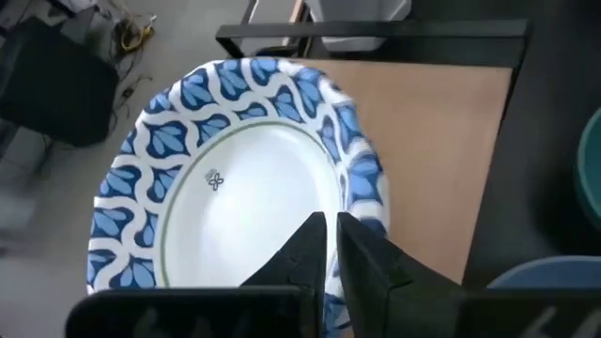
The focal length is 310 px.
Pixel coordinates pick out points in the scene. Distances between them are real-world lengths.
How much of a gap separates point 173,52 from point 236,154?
2222 millimetres

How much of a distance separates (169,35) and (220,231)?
240.7 cm

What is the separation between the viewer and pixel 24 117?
177.2cm

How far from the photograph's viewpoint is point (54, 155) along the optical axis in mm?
2245

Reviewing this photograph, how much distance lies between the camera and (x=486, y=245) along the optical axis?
0.269 m

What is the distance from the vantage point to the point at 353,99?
201 mm

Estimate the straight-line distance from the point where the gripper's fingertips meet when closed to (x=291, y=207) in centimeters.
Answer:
7.4

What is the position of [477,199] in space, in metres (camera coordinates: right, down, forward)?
(0.088, 0.014, 0.153)

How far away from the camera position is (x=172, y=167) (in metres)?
0.213

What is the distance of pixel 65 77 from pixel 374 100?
2348 millimetres

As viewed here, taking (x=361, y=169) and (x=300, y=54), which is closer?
(x=361, y=169)

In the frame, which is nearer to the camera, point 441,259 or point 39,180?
point 441,259

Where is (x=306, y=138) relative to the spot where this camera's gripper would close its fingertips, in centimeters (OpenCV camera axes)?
(-0.8, -4.0, 7.4)

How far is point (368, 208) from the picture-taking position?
0.117 meters

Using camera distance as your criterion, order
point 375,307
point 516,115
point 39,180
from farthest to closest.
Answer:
1. point 39,180
2. point 516,115
3. point 375,307

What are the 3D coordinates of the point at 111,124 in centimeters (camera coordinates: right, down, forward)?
(-133.5, -33.6, 210.1)

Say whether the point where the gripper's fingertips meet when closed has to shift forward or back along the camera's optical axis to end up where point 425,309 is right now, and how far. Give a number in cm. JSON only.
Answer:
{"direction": "back", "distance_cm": 6.7}

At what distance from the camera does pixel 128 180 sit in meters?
0.198

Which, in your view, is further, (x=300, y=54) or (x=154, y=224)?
(x=300, y=54)

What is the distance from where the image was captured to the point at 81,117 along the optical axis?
75.96 inches

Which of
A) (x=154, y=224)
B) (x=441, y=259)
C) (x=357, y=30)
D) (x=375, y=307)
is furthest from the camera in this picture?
(x=154, y=224)

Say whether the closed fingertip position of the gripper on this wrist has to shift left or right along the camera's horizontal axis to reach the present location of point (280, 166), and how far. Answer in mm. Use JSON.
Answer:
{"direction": "left", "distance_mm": 24}

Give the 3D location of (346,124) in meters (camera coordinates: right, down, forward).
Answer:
(0.019, -0.022, 0.137)

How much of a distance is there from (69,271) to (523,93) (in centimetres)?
226.0

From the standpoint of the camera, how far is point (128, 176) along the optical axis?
19.8 cm

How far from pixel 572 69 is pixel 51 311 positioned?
7.844ft

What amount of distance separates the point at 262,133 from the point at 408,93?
0.096 metres
